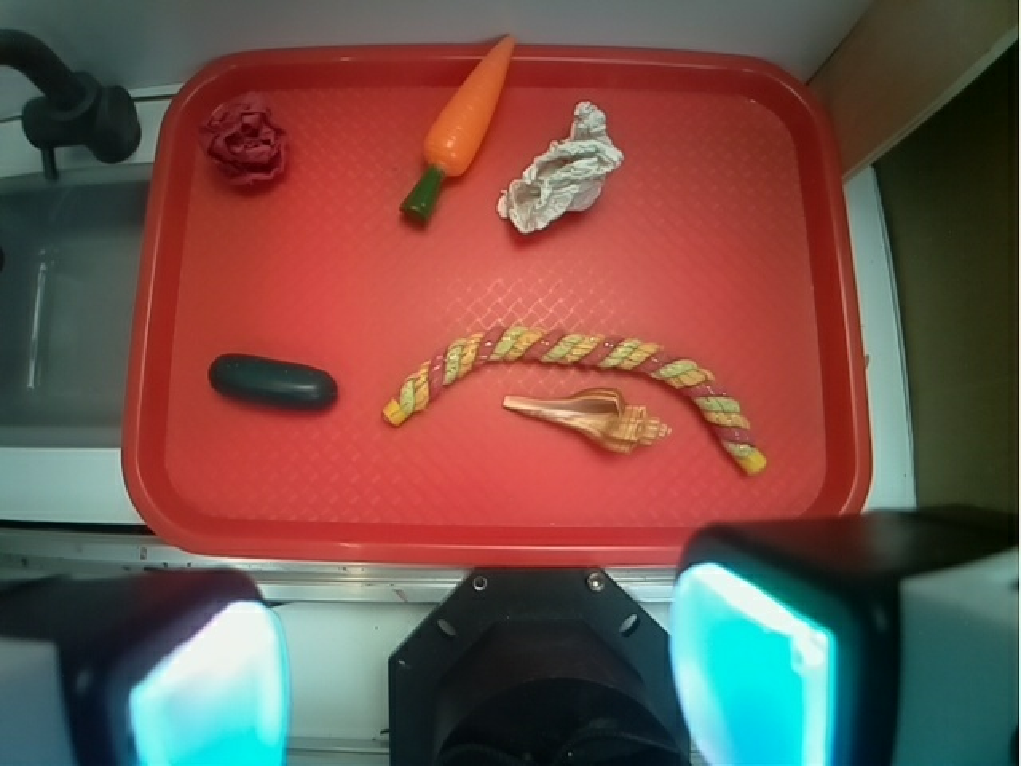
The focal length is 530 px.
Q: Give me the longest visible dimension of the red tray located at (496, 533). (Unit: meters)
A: Around 0.372 m.
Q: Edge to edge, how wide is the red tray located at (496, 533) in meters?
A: Around 0.238 m.
